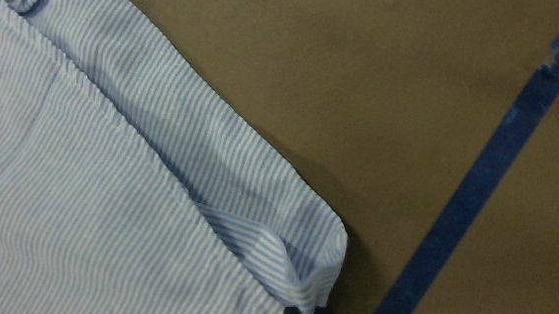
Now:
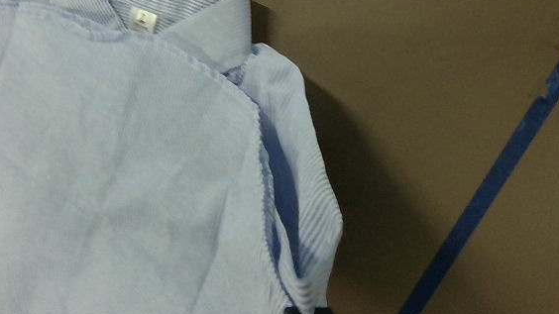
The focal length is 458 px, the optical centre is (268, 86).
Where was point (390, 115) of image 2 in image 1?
[310, 95]
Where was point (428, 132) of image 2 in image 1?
[367, 122]
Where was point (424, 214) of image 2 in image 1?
[355, 254]
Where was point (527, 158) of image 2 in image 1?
[520, 168]
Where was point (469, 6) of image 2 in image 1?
out of view
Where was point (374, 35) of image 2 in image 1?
out of view
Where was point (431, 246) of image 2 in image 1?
[364, 306]
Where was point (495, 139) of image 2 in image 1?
[469, 135]
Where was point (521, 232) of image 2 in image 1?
[508, 289]
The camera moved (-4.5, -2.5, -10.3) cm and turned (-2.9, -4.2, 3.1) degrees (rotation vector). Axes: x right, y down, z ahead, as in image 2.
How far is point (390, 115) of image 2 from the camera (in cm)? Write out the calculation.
Same point in image 1: (310, 95)
Lens distortion: small
Without the rotation = (310, 95) rotated by (2.9, 4.2, -3.1) degrees = (344, 69)
Disparity in x = 344 - 390 = -46 px
Pixels from centre = 344 - 268 = 76 px
Depth = (focal length * move right - pixels from centre * move ahead) / disparity = (458 * (-4.5) - 76 * (-10.3)) / (-46) = (-2061 - (-782.8)) / (-46) = -1278.2 / (-46) = 27.8 cm
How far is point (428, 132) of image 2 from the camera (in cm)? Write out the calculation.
Same point in image 1: (367, 122)
Lens distortion: small
Without the rotation = (367, 122) rotated by (2.9, 4.2, -3.1) degrees = (404, 93)
Disparity in y = 93 - 132 = -39 px
Pixels from centre = 93 - 86 = 7 px
Depth = (focal length * move down - pixels from centre * move ahead) / disparity = (458 * (-2.5) - 7 * (-10.3)) / (-39) = (-1145 - (-72.1)) / (-39) = -1072.9 / (-39) = 27.5 cm
